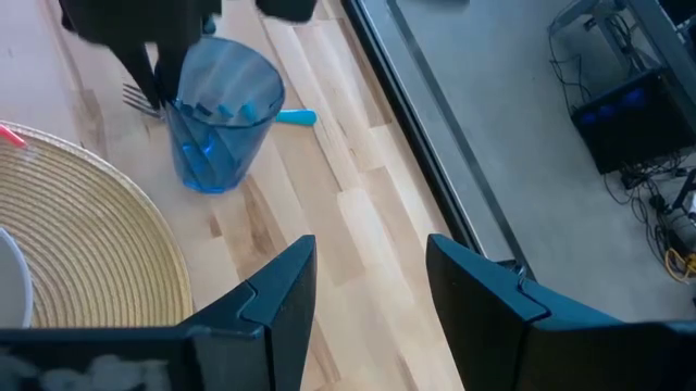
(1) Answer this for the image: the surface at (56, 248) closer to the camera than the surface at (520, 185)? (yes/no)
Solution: Yes
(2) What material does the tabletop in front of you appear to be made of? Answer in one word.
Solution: Wood
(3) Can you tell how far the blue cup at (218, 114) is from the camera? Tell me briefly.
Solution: Looks like 26.6 cm.
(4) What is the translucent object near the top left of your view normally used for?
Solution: Holding drinks
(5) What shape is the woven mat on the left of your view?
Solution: Round
